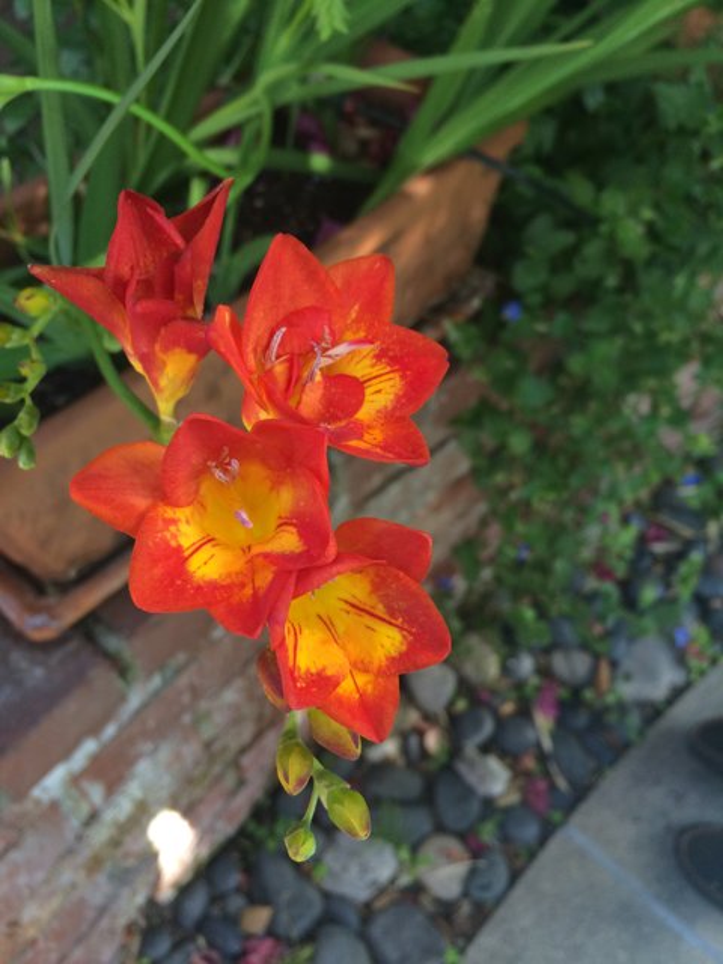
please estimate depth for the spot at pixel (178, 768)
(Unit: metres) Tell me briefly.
Its depth is about 0.618 metres.
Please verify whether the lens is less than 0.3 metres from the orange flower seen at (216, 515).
no
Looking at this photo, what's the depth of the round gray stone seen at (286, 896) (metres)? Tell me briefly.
0.684 metres or so.
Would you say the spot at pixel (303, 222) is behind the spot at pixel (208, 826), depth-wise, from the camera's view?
no
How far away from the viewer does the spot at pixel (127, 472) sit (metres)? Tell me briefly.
About 0.353 metres.
